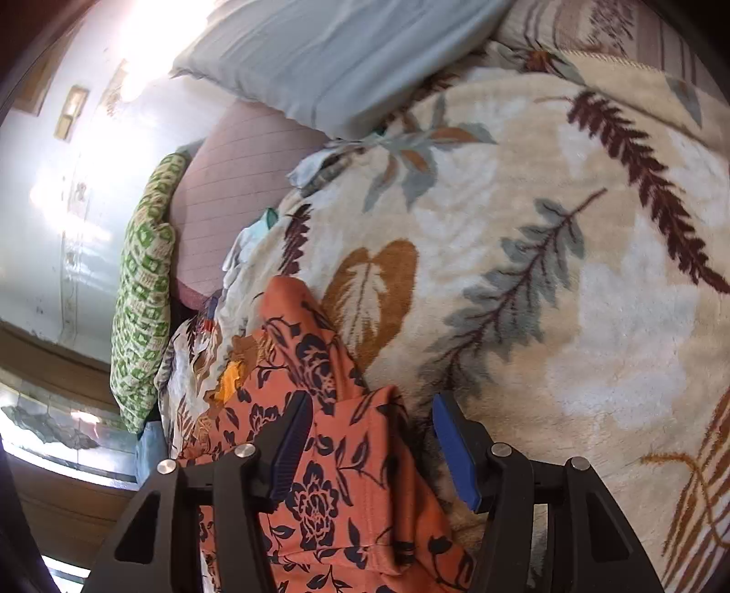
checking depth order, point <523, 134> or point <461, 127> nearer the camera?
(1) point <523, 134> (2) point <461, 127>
1

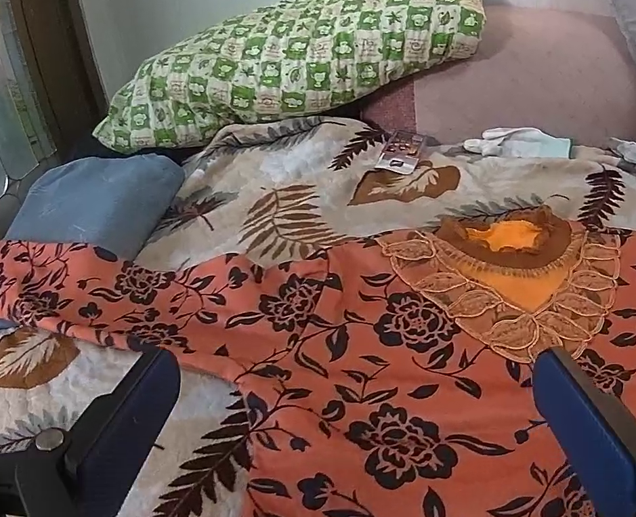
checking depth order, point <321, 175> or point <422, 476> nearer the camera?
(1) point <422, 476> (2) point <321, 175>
1

